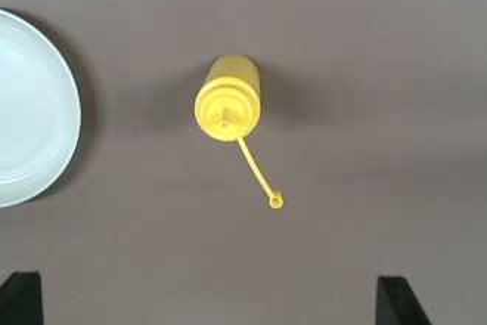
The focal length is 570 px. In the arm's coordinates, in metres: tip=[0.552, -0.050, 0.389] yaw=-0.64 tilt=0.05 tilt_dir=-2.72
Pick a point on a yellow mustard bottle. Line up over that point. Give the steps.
Yellow mustard bottle: pixel (228, 101)
Going straight down, the gripper lands at: (241, 110)
Offset right in the picture ≈ -0.010 m
Offset up in the picture ≈ 0.006 m
Picture right, in the arm's axes = (cos(yaw), sin(yaw)) = (cos(-0.64), sin(-0.64)) = (0.802, -0.597)
Picture up, in the arm's axes = (-sin(yaw), cos(yaw)) = (0.597, 0.802)
Move = offset right * picture right + offset up * picture up = -0.010 * (0.802, -0.597) + 0.006 * (0.597, 0.802) = (-0.004, 0.011) m
Target = tip + move = (0.552, -0.050) + (-0.004, 0.011) = (0.548, -0.039) m
Distance to move = sqrt((-0.004)^2 + 0.011^2) = 0.012 m
Already lined up (within 0.02 m)? 0.012 < 0.02, so yes
